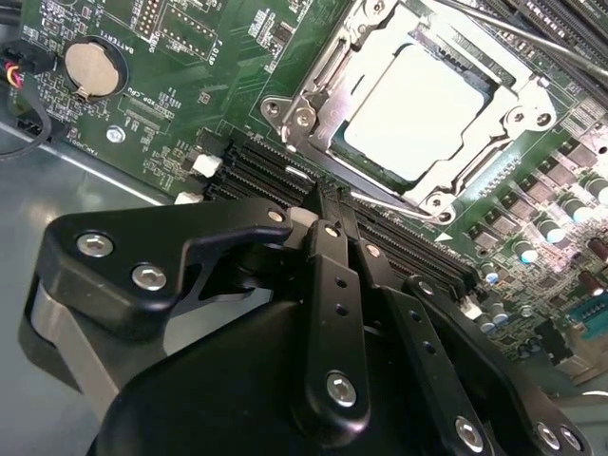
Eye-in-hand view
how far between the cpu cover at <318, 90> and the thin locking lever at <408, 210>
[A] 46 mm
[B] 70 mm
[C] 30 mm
B

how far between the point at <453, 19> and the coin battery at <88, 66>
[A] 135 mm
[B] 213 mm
A

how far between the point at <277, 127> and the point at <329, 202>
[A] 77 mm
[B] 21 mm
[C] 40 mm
C

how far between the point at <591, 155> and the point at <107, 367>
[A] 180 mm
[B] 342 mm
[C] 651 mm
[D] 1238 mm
A

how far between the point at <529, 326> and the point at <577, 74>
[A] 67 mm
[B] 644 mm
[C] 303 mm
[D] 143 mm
D

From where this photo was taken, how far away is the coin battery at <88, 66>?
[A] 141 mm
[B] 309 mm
A

